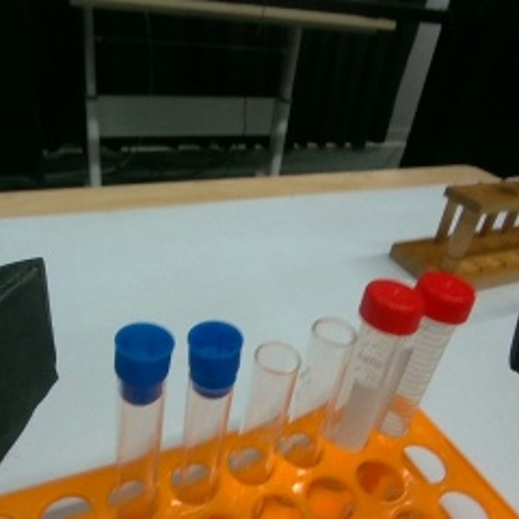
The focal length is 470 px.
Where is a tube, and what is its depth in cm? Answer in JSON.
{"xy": [213, 338], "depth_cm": 14.0}
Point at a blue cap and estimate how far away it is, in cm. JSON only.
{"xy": [143, 340], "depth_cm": 13.8}
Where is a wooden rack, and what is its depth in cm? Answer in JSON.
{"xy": [487, 249], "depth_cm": 43.3}
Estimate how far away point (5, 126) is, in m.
1.608
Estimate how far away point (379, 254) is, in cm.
43.3
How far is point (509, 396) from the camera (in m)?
0.295
